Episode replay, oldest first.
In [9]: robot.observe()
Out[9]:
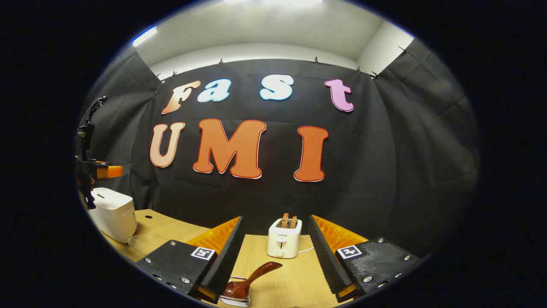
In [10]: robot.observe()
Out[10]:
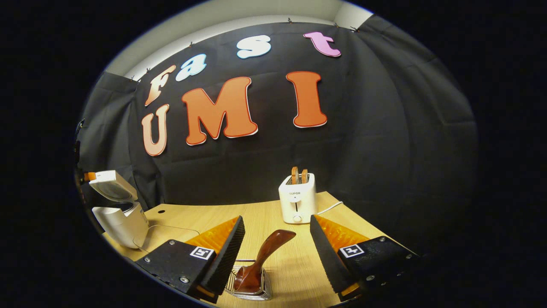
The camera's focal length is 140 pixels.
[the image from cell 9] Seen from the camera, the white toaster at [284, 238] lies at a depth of 41.5 centimeters.
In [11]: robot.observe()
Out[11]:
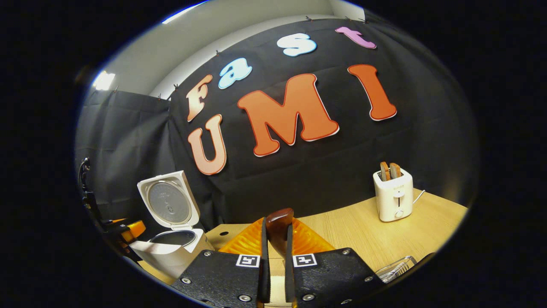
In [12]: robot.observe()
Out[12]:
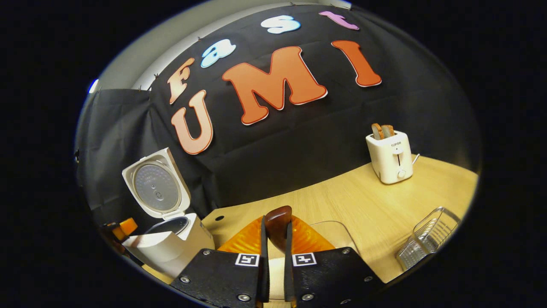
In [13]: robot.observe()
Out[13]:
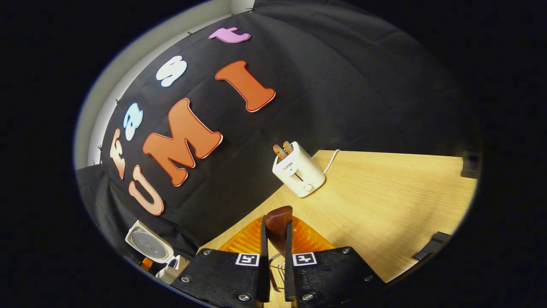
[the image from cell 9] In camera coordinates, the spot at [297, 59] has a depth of 85.1 centimeters.
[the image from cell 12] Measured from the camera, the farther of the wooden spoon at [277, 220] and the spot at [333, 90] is the spot at [333, 90].
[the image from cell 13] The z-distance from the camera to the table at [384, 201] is 21.5 centimeters.
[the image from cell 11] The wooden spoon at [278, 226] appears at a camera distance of 11.1 centimeters.
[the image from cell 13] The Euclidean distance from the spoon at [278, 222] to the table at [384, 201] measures 26.6 centimeters.
